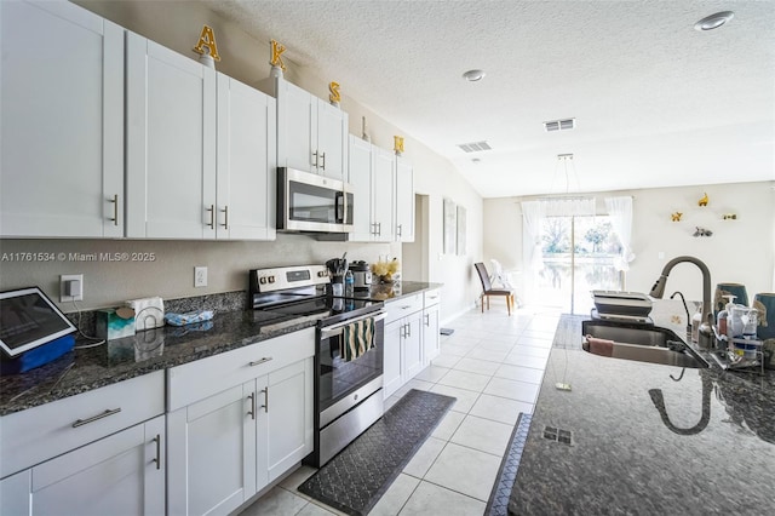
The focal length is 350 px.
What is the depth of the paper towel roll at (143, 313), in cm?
172.1
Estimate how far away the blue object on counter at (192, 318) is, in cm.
183.9
